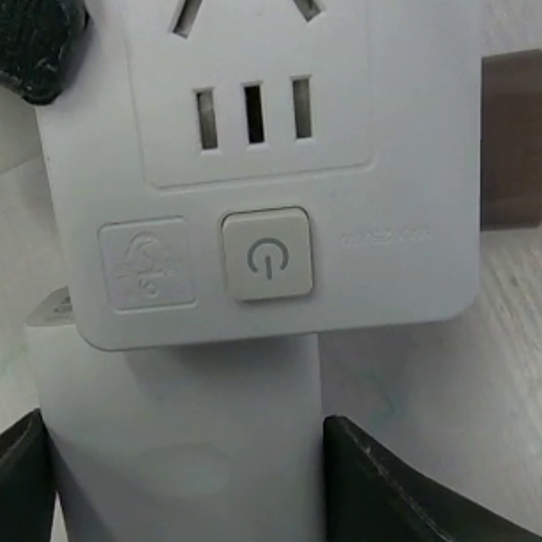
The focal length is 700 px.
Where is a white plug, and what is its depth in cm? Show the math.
Position in the image: (184, 496)
Edges: (52, 437), (322, 423)
Size in pixels = √((322 − 52)² + (437 − 423)²) = 270 px
Physical size ≈ 5.1 cm
Depth = focal length × physical size / size in pixels = 700 × 5.1 / 270 = 13.2 cm
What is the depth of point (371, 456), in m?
0.12
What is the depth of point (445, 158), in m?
0.09
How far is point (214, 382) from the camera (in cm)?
12.6
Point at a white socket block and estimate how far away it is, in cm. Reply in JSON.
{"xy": [263, 126], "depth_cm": 8.8}
